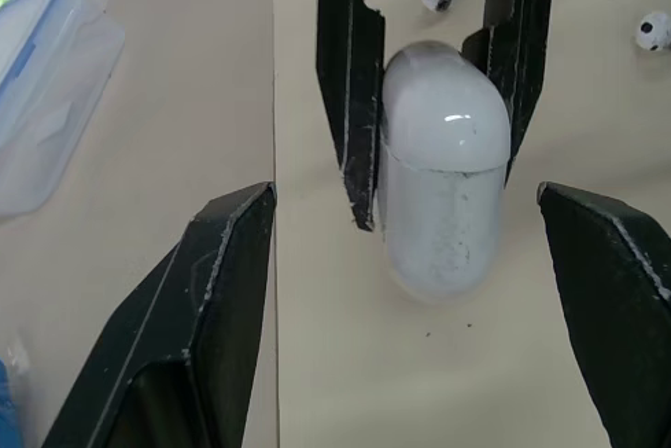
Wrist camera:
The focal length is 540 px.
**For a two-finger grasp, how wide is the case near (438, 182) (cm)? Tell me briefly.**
2.5cm, roughly.

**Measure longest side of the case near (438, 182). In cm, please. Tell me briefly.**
Roughly 5.3cm.

